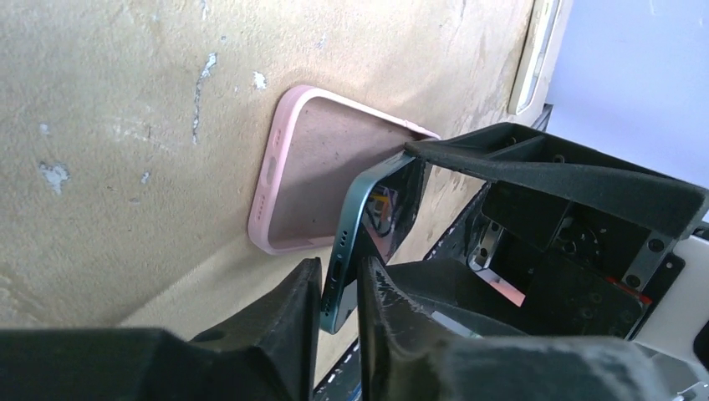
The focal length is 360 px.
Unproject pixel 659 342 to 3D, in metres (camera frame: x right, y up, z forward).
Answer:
(0.141, -0.065, 0.167)

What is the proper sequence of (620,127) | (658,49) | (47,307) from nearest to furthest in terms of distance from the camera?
(47,307)
(658,49)
(620,127)

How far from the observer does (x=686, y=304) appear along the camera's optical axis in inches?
6.31

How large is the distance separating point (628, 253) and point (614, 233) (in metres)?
0.012

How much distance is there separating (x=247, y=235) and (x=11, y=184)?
0.266ft

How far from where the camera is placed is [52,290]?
101mm

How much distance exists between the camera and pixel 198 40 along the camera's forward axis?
0.111m

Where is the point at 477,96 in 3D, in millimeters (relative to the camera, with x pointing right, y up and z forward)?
(113, 103, 343)

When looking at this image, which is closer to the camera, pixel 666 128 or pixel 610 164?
pixel 610 164

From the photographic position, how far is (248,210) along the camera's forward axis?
0.153 meters

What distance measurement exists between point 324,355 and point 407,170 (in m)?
0.166

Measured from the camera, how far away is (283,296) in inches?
3.88

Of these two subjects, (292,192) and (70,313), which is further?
(292,192)

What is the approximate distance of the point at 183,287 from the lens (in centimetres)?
13.9

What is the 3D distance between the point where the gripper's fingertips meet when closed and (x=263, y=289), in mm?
54

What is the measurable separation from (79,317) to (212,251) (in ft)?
0.154

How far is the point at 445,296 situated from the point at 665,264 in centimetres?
10.4

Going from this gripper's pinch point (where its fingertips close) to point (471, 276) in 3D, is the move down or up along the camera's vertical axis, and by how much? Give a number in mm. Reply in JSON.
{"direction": "down", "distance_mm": 21}

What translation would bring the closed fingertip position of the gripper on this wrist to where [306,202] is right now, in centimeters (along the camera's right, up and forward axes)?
(-1.9, 2.6, 3.3)

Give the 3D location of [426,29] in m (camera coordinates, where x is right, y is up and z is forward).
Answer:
(0.041, 0.108, 0.221)

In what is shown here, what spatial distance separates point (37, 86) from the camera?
3.31 inches

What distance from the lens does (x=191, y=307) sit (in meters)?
0.145

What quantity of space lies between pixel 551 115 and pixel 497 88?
39.9 cm

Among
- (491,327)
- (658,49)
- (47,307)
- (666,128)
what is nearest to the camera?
(47,307)

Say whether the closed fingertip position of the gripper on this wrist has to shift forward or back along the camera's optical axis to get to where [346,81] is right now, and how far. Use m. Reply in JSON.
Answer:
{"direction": "forward", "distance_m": 0.028}

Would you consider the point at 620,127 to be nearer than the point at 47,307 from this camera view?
No

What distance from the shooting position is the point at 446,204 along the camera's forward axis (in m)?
0.379
